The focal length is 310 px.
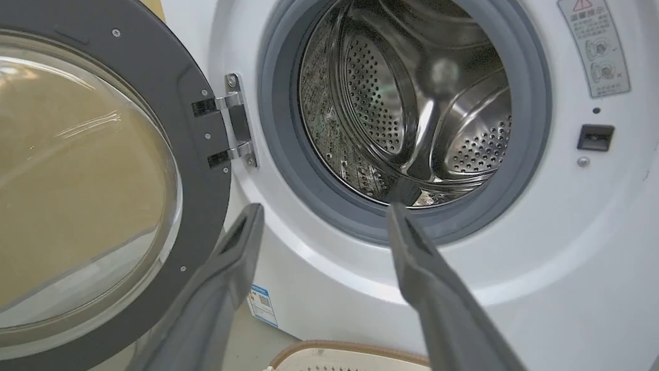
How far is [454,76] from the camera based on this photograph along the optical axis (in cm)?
64.6

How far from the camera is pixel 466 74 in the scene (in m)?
0.628

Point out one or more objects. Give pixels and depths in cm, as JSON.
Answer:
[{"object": "drum", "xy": [408, 98], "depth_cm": 70.0}, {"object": "door", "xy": [200, 159], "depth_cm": 42.0}]

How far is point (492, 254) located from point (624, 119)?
0.572 ft

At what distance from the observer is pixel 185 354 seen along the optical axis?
6.2 centimetres

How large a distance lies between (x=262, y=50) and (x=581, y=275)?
42.4cm

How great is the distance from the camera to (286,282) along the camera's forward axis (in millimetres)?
558

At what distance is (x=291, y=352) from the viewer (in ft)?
1.546

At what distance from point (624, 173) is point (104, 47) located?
498mm

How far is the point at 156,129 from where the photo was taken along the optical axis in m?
0.373

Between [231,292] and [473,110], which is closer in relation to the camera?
[231,292]

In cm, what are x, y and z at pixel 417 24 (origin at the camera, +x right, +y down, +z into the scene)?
(17.4, -31.7, 62.5)

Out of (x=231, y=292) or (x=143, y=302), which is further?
(x=143, y=302)

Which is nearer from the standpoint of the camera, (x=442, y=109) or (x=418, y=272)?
(x=418, y=272)

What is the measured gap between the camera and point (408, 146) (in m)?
0.754

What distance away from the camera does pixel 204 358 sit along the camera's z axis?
0.065 meters

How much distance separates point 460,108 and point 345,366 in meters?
0.535

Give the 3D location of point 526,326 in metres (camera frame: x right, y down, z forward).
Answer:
(0.220, 0.157, 0.341)
